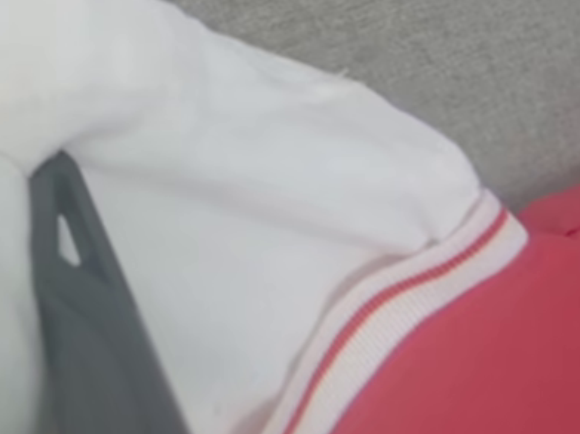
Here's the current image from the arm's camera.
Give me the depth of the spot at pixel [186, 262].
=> Around 0.142 m.
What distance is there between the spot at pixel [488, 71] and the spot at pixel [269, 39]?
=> Around 0.065 m.
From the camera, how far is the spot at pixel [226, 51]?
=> Around 0.146 m.
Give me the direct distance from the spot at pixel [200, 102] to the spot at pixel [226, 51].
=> Around 0.016 m.
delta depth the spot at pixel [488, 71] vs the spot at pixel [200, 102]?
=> Around 0.069 m.
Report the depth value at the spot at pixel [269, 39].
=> Around 0.168 m.
